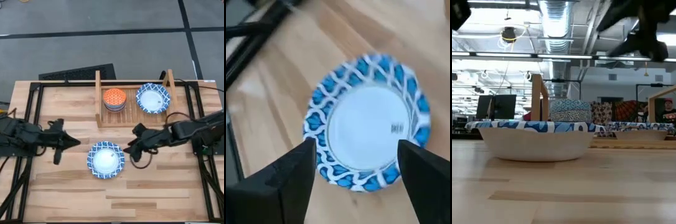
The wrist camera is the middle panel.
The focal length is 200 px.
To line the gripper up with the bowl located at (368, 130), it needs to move one inch right.
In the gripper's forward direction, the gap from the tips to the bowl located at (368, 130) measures six inches.
